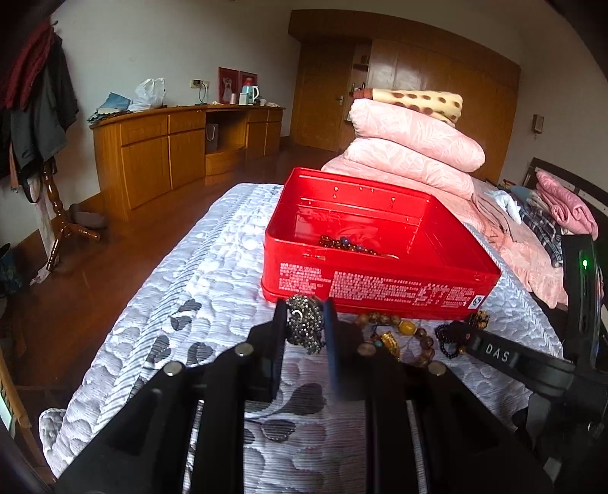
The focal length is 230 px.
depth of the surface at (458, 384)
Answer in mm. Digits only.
52
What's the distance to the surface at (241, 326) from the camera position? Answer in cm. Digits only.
18.1
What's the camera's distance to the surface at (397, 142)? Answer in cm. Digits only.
89.4
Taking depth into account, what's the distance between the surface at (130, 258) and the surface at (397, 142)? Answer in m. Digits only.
1.414
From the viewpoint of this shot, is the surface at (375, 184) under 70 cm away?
Yes
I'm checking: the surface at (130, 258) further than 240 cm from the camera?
No
